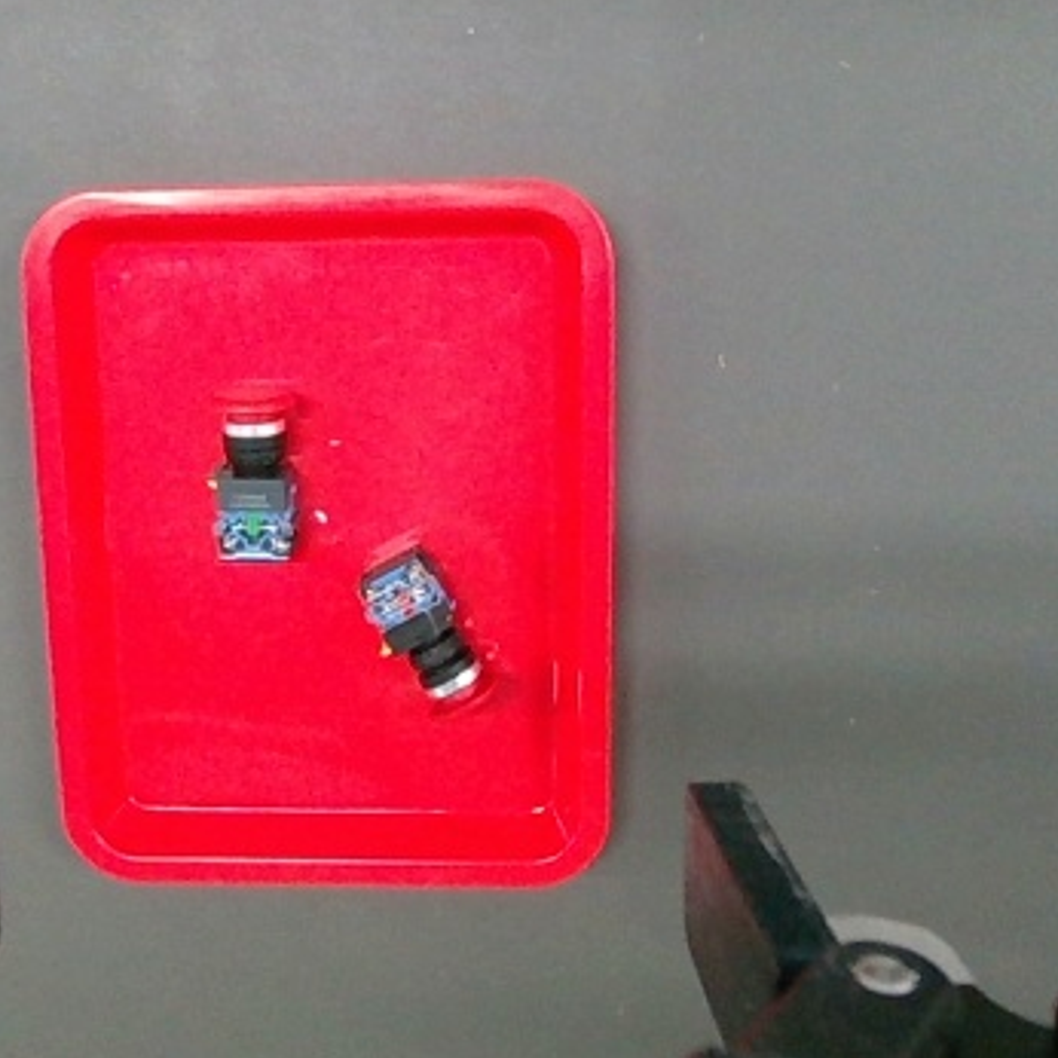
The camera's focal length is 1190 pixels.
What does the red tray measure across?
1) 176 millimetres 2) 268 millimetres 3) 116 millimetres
2
